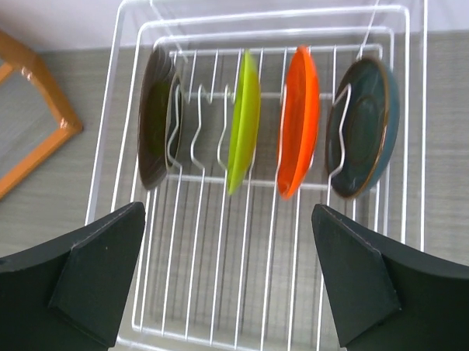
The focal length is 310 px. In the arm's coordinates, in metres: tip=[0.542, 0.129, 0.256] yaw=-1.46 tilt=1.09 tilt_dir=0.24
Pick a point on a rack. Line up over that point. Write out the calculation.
Rack: pixel (216, 295)
Where the gripper would land: (277, 222)
Gap right in the picture ≈ -0.077 m
Gap up in the picture ≈ -0.088 m
Picture right, in the arm's axes = (cos(yaw), sin(yaw)) = (cos(-1.46), sin(-1.46)) = (0.111, -0.994)
Picture up, in the arm's axes = (-sin(yaw), cos(yaw)) = (0.994, 0.111)
Move = gap right * picture right + gap up * picture up = -0.077 * (0.111, -0.994) + (-0.088) * (0.994, 0.111) = (-0.096, 0.067) m
Goal = tip + move = (0.542, 0.129) + (-0.096, 0.067) = (0.446, 0.196) m
Length of the move = sqrt((-0.096)^2 + 0.067^2) = 0.117 m
Already lined up (within 0.02 m)? 0.117 >= 0.02, so no
